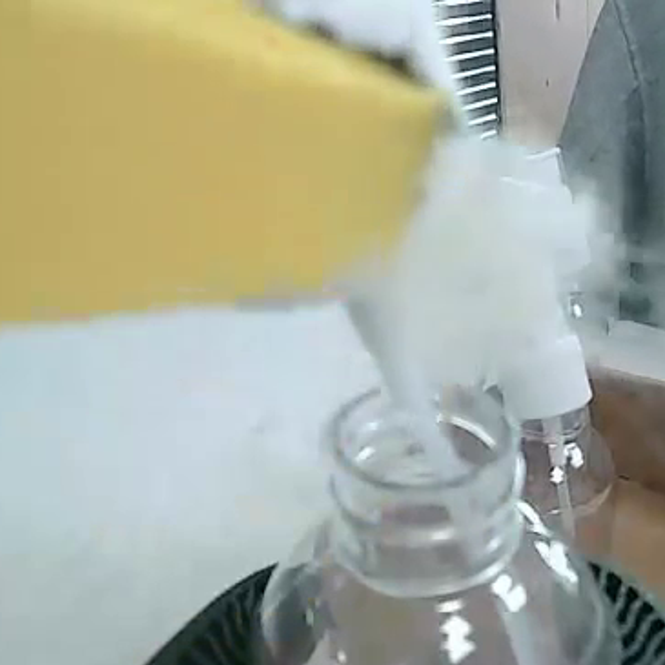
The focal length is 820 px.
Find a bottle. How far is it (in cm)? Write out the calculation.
Position in the image: (436, 633)
Edges: (261, 633), (611, 628)
Span in pixels = sqrt((611 - 261)**2 + (633 - 628)**2) = 350 px
Actual span ~ 4.6 cm
Depth = focal length * actual span / span in pixels = 820 * 4.6 / 350 = 10.8 cm
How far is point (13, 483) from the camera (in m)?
0.415
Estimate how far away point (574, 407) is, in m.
0.234
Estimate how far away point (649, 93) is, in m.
0.502
